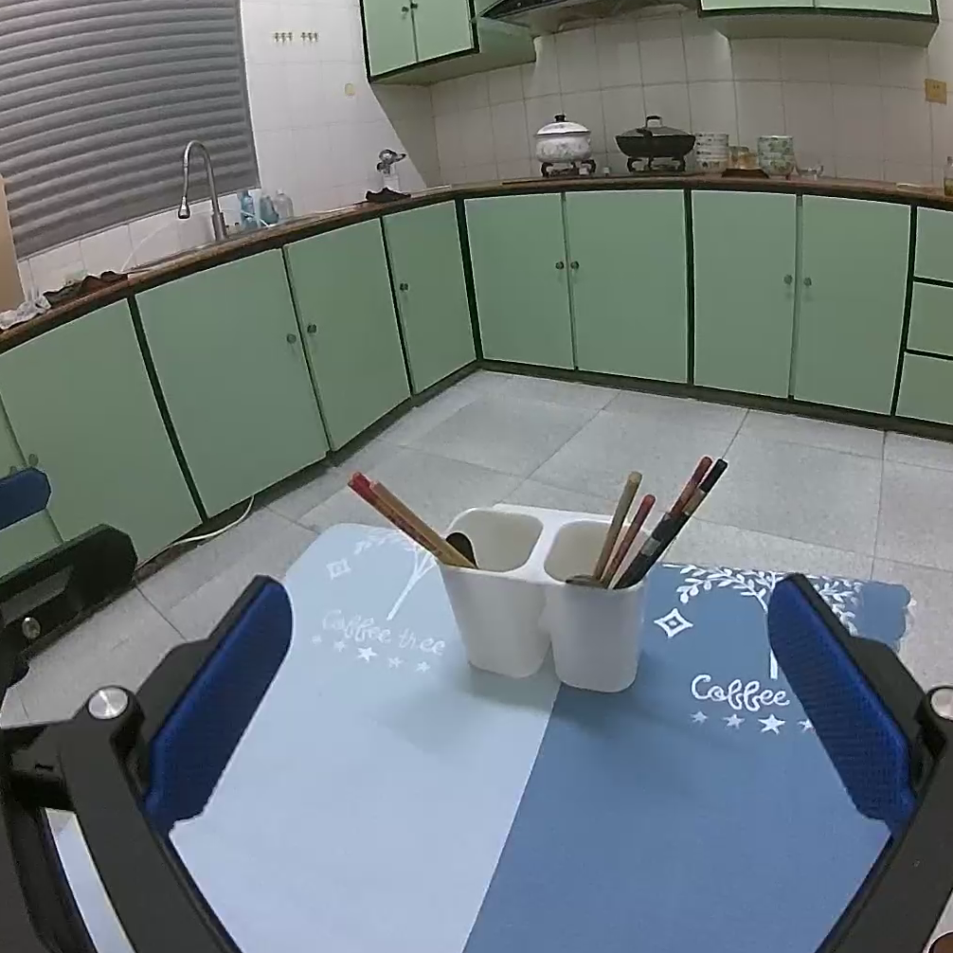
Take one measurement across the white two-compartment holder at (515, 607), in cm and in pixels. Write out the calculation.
Physical size ~ 14.1 cm
Edges: (445, 585), (644, 608)
Apparent size = sqrt((644 - 445)**2 + (608 - 585)**2) = 200 px
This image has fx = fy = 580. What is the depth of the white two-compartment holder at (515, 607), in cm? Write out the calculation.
Distance = focal length * physical size / apparent size = 580 * 14.1 / 200 = 40.9 cm
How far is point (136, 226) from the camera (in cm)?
159.9
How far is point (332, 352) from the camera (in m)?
1.780
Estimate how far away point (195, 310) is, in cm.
136.7
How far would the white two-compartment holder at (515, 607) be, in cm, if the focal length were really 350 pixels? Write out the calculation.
Distance = focal length * physical size / apparent size = 350 * 14.1 / 200 = 24.7 cm
